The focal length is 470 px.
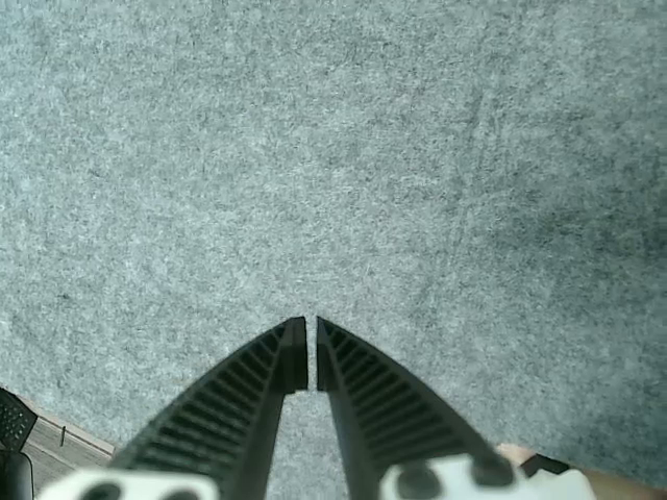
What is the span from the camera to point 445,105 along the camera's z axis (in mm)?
225

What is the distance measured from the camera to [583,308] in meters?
0.21

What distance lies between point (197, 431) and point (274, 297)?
167mm

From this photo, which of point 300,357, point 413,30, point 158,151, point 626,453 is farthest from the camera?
point 158,151

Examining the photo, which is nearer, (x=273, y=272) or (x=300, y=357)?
(x=300, y=357)

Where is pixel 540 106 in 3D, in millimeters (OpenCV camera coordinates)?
(94, -65, 213)

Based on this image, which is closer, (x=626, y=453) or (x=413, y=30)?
(x=626, y=453)

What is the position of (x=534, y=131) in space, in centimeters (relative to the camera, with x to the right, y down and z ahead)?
(9.2, -5.4, 21.4)

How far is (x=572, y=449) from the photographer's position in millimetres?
208

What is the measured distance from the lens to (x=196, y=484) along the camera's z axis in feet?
0.25

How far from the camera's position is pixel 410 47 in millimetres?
229

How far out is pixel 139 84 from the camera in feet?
0.91

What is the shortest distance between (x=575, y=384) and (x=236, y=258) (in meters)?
0.18

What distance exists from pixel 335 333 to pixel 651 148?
16.9 cm

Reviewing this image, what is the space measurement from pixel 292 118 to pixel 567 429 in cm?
19.9

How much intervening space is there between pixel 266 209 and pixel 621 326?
177mm

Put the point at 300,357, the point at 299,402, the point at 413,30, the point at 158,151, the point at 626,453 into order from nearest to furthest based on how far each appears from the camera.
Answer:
the point at 300,357 < the point at 626,453 < the point at 413,30 < the point at 299,402 < the point at 158,151

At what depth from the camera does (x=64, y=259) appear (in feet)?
0.97

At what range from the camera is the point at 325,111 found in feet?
0.80

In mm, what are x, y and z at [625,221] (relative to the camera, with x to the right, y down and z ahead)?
(127, -13, 204)

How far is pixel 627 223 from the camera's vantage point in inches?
8.01

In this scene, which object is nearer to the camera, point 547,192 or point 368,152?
point 547,192

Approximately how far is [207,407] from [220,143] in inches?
7.66
